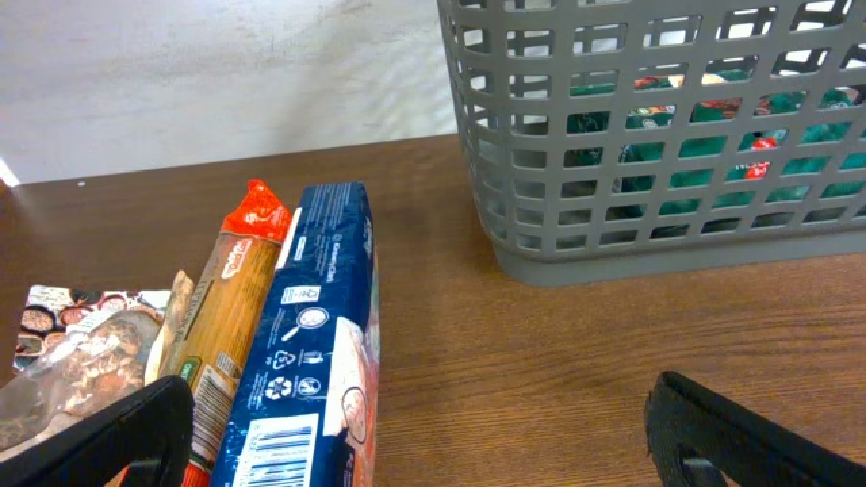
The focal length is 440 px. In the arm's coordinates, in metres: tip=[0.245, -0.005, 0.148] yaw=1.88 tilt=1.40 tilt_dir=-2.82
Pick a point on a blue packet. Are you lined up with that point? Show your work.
Blue packet: pixel (305, 353)
Going straight down, the gripper lands: below the picture
Error right in the picture ~ -0.074 m
Error up in the picture ~ 0.092 m
Picture right, in the arm's axes = (cos(yaw), sin(yaw)) = (cos(1.88), sin(1.88)) = (-0.304, 0.953)
Picture up, in the arm's axes = (-sin(yaw), cos(yaw)) = (-0.953, -0.304)
Move = error right * picture right + error up * picture up = -0.074 * (-0.304, 0.953) + 0.092 * (-0.953, -0.304) = (-0.065, -0.098) m
Goal = tip + move = (0.245, -0.005) + (-0.065, -0.098) = (0.180, -0.103) m
Distance to move = sqrt((-0.065)**2 + (-0.098)**2) = 0.118 m
Lined up (within 0.02 m)? 0.118 >= 0.02, so no
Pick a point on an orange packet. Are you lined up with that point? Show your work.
Orange packet: pixel (232, 318)
Going straight down, the gripper lands: below the picture
Error right in the picture ~ -0.134 m
Error up in the picture ~ 0.134 m
Picture right, in the arm's axes = (cos(yaw), sin(yaw)) = (cos(1.88), sin(1.88)) = (-0.304, 0.953)
Picture up, in the arm's axes = (-sin(yaw), cos(yaw)) = (-0.953, -0.304)
Move = error right * picture right + error up * picture up = -0.134 * (-0.304, 0.953) + 0.134 * (-0.953, -0.304) = (-0.087, -0.168) m
Goal = tip + move = (0.245, -0.005) + (-0.087, -0.168) = (0.158, -0.173) m
Distance to move = sqrt((-0.087)**2 + (-0.168)**2) = 0.189 m
Lined up (within 0.02 m)? 0.189 >= 0.02, so no
